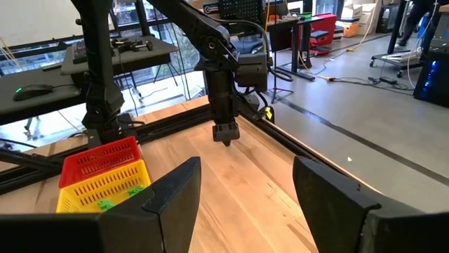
- the yellow tray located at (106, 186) lateral side vs the fingertips: left
- jaw tips to the yellow tray forward along the tool axis: 11.2 inches
